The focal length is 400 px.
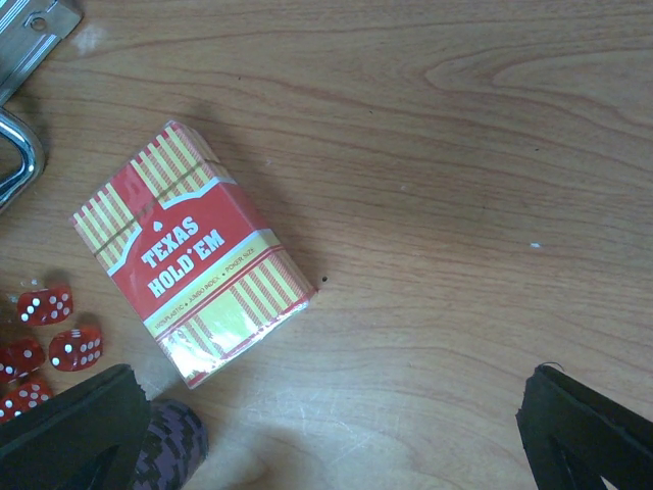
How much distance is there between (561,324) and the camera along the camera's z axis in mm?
159

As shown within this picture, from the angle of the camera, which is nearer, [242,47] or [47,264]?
[242,47]

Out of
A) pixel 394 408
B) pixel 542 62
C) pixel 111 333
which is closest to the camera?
pixel 542 62

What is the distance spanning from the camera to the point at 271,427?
0.183 meters

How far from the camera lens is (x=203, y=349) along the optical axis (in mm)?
163

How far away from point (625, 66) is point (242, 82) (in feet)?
0.495

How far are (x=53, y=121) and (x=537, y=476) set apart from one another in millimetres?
233

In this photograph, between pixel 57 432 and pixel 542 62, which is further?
pixel 542 62

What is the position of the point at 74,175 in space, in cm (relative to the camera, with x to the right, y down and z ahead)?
(-12.1, -3.3, 19.0)

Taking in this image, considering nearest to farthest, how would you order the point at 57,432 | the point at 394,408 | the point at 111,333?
the point at 57,432 → the point at 394,408 → the point at 111,333

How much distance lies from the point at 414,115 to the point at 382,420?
0.130 metres

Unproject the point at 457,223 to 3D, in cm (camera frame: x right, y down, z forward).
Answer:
(5.3, -0.9, 16.3)

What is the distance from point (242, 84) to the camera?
17.3cm

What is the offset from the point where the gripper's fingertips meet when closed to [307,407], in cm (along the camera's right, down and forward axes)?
(-1.0, 4.0, 8.4)

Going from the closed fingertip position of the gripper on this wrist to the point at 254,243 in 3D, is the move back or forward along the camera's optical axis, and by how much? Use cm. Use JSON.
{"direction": "forward", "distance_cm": 6.1}

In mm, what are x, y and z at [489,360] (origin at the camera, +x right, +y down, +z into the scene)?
(67, 48, 165)

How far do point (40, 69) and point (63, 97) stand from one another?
0.018 metres

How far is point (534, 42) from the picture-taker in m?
0.153

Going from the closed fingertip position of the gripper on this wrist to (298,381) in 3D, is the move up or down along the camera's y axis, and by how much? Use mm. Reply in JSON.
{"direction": "down", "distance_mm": 28}

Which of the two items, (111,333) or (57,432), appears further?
(111,333)

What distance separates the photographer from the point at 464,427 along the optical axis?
0.169 meters

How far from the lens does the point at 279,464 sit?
0.604ft

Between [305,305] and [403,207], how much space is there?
5.7 cm

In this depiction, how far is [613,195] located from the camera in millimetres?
152

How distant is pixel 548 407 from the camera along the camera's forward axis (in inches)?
3.17

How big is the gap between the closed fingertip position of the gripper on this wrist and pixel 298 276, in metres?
0.072

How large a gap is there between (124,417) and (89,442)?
11 millimetres
